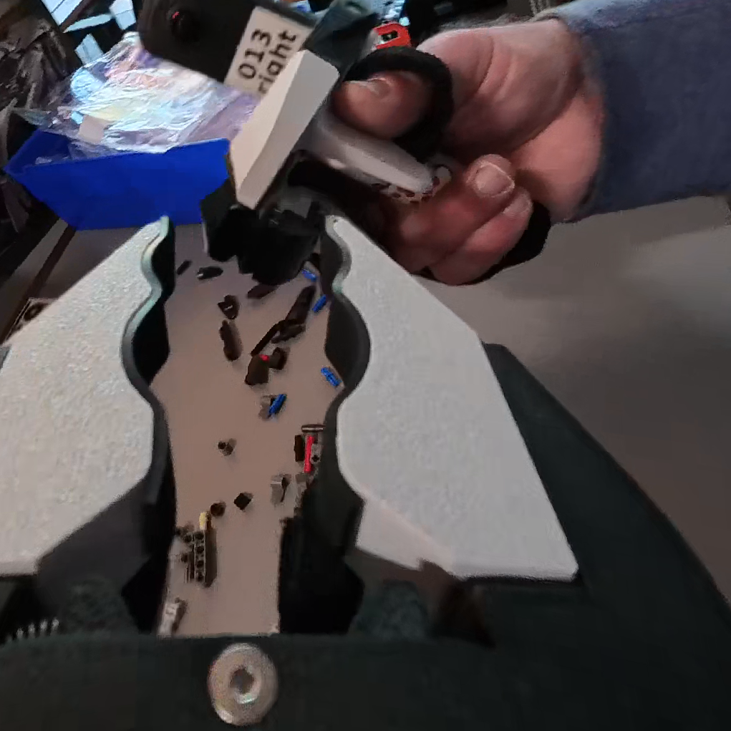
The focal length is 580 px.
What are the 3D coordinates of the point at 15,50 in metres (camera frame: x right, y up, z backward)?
(-0.376, 0.339, -0.518)

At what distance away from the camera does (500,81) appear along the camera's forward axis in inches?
8.45

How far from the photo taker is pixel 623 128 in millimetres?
240

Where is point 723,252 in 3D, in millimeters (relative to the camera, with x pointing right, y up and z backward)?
(203, 72, -384)

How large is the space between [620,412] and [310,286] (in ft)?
0.705

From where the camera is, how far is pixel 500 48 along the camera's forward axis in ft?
0.706

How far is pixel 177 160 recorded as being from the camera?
448 millimetres

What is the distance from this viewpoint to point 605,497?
80 millimetres

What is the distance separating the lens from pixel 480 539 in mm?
72

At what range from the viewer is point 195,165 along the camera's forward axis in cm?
45.1

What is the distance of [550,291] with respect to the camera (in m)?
0.397

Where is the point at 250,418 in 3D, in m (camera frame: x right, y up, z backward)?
(-0.083, -0.034, -0.397)

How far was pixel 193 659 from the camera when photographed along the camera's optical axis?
0.053 m

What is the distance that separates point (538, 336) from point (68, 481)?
1.130ft
